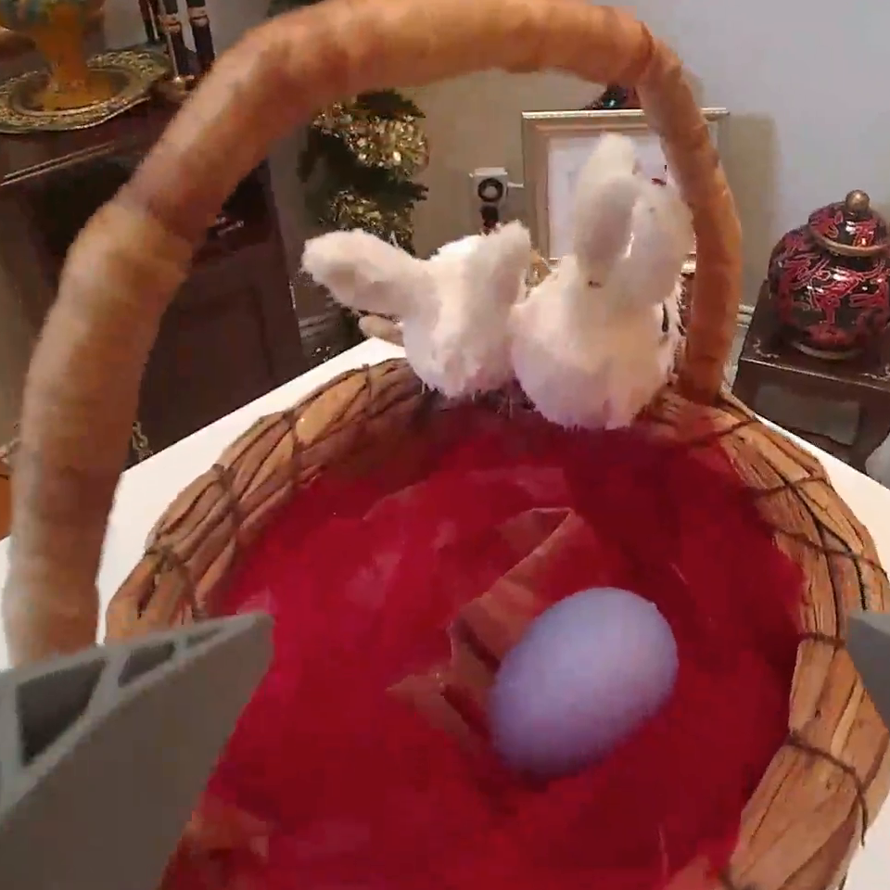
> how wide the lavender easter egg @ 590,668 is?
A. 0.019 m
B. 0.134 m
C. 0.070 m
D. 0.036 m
D. 0.036 m
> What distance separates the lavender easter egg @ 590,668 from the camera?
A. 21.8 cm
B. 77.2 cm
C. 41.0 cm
A. 21.8 cm
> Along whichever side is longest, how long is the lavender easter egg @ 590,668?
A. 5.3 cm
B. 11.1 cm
A. 5.3 cm
